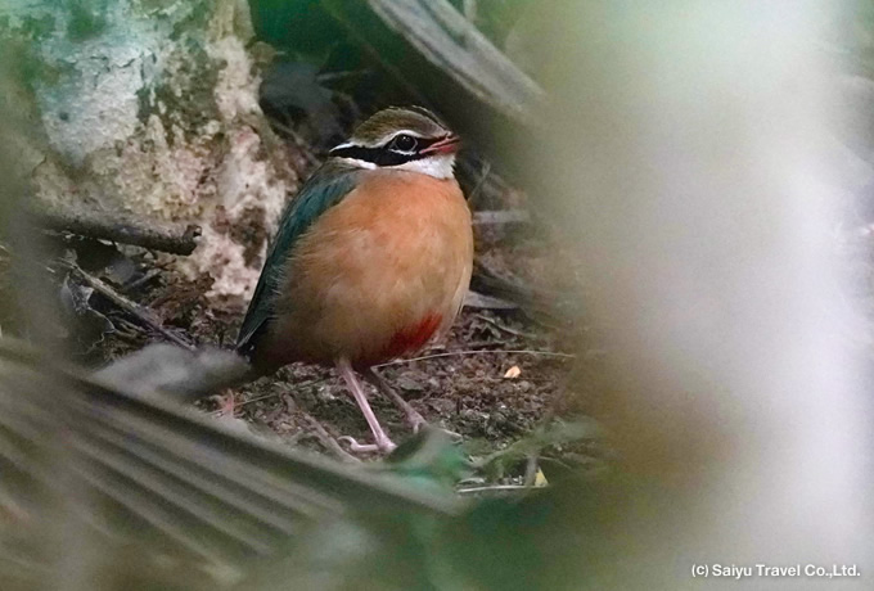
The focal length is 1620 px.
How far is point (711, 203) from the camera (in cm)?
27.4
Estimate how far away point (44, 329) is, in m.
0.30
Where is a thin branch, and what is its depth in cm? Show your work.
Position in the image: (477, 352)
Opposite edges: (374, 365), (575, 355)
Size in pixels = √((575 - 374)² + (365 - 355)²) = 201 px
Actual size ≈ 7.2 cm
Distance = focal length · actual size / size in pixels = 1620 · 7.2 / 201 = 58.0 cm
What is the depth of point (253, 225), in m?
0.59
